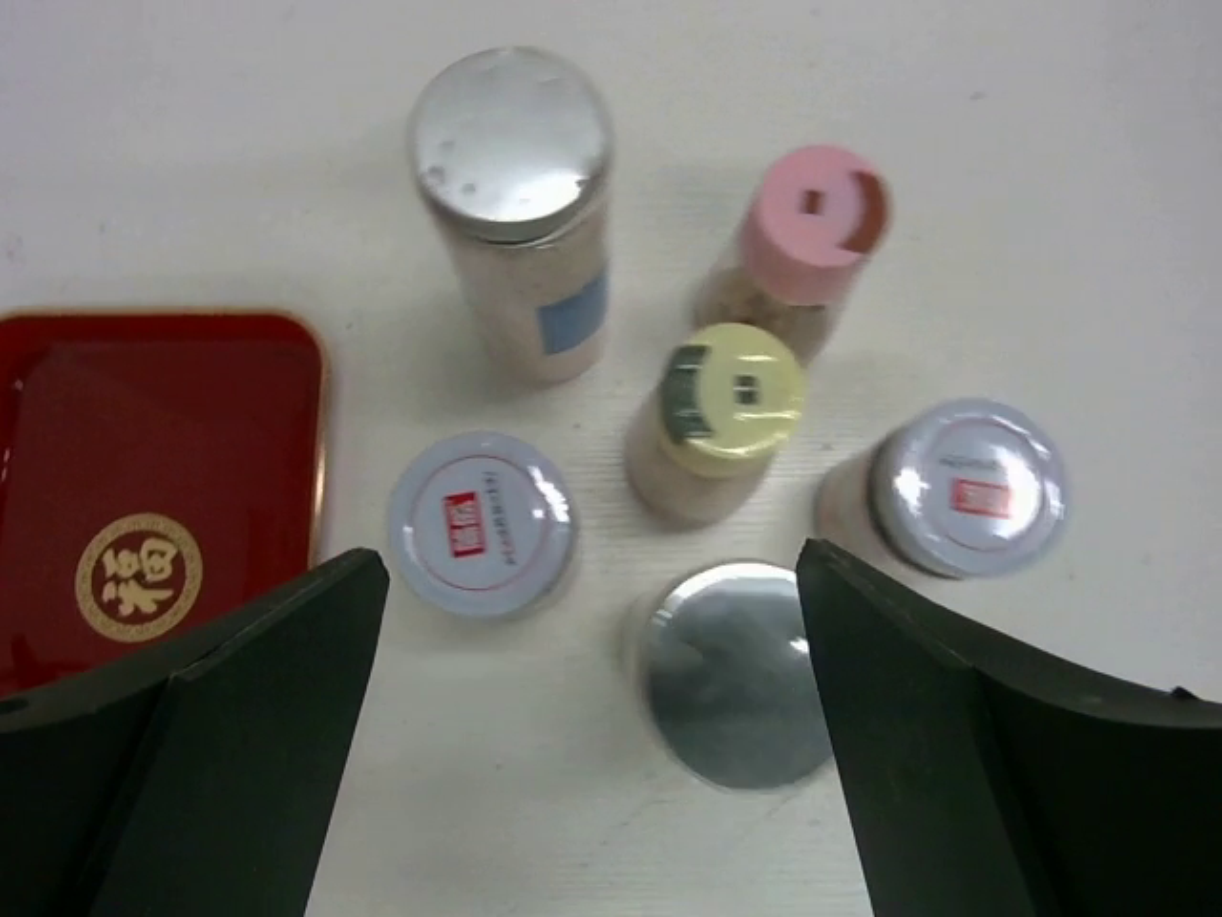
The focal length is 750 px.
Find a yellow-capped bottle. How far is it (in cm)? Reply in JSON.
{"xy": [722, 409], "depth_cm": 24.1}
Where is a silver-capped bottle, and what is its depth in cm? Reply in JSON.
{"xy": [510, 125], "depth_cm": 21.1}
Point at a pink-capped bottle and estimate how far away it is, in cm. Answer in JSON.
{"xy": [816, 218], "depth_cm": 25.4}
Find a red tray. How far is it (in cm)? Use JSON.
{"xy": [163, 430], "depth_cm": 34.4}
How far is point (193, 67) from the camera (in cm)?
38.2
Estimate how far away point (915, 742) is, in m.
0.092
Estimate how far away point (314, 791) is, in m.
0.114
